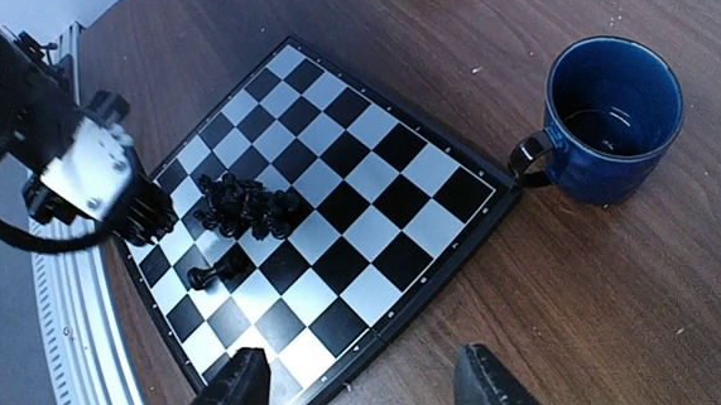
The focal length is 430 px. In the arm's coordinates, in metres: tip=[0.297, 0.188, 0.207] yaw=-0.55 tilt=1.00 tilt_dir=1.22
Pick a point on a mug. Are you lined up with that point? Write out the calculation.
Mug: pixel (614, 96)
Where the gripper would land if it went straight down: (450, 373)
Offset right in the image ≈ 0.144 m
Offset up in the image ≈ 0.166 m
Image right, in the arm's axes = (cos(yaw), sin(yaw)) = (cos(-0.55), sin(-0.55)) = (0.853, -0.523)
Image up, in the arm's axes = (-sin(yaw), cos(yaw)) = (0.523, 0.853)
Move = offset right × image right + offset up × image up = 0.144 × (0.853, -0.523) + 0.166 × (0.523, 0.853) = (0.210, 0.066) m
Goal = tip + move = (0.297, 0.188) + (0.210, 0.066) = (0.507, 0.254) m
Length of the move = √(0.210² + 0.066²) = 0.220 m
Lined up (within 0.02 m)? 0.220 ≥ 0.02, so no
